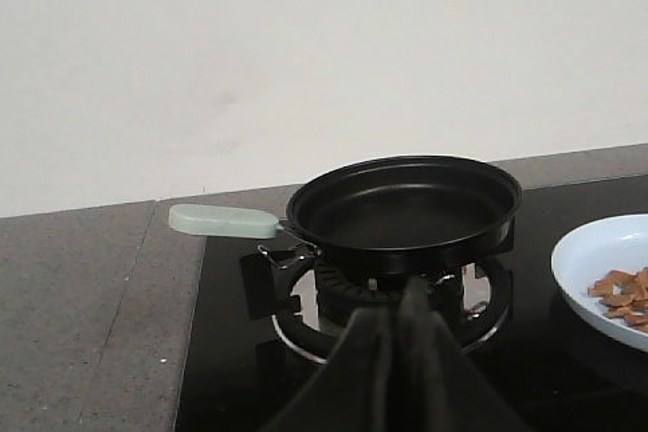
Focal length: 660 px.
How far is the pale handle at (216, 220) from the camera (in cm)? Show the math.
Physical size ~ 6.3 cm
Edge pixels: (169, 217), (278, 225)
Size in the image = sqrt((278 - 169)**2 + (225 - 217)**2) = 109 px
Distance = focal length * physical size / size in the image = 660 * 6.3 / 109 = 38.1 cm
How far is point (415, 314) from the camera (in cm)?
11.2
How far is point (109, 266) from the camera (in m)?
0.582
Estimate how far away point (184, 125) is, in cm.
68.8
